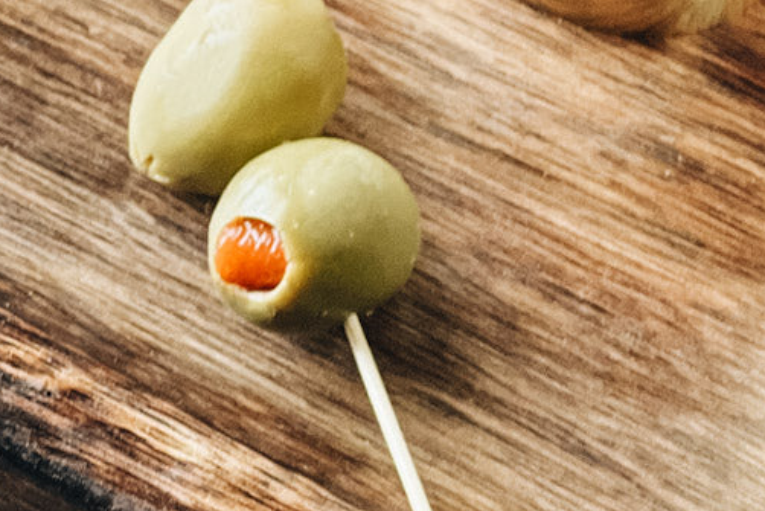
Quick sanity check: point 541,440 more than 0.5 m out from the camera? True or false? False
How far does the camera sit from point 578,488? Approximately 0.397 m
How much distance separates the camera from the wooden cocktail pick at pixel 392,427? Approximately 0.393 m
How far does the camera sit from the green olive at pixel 235,80? Approximately 0.398 m
